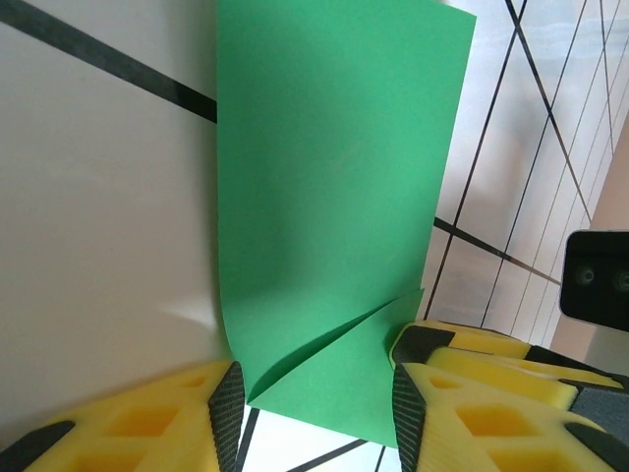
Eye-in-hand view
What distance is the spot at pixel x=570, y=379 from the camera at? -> Its depth is about 12.3 centimeters.
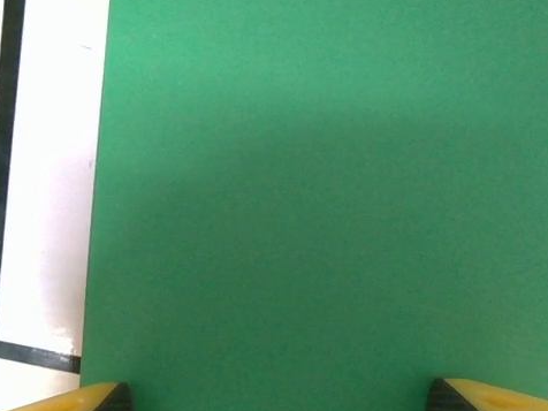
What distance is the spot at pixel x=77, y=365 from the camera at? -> Its depth is about 9.2 centimeters.
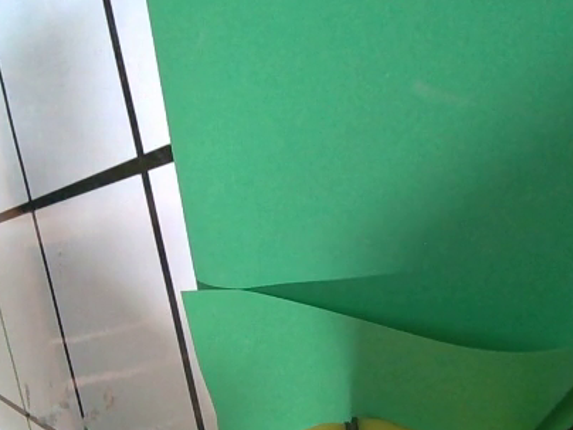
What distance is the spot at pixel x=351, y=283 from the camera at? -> Its depth is about 8.8 centimeters.
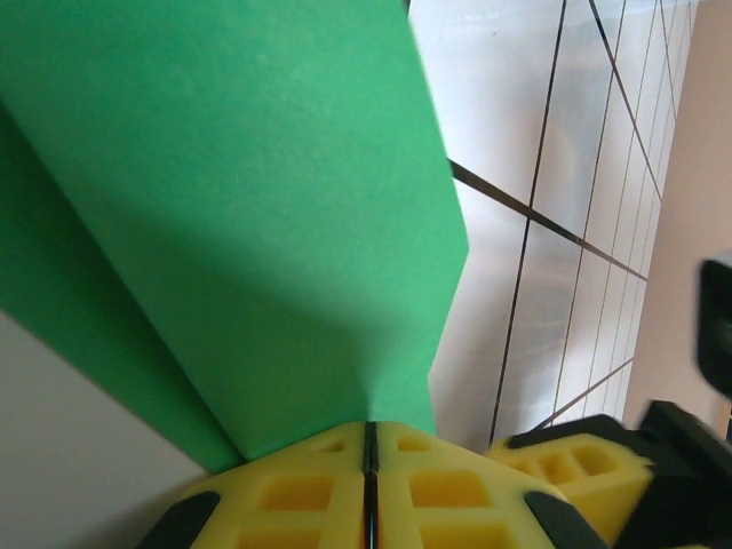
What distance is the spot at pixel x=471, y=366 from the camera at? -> Its depth is about 15.0 centimeters.
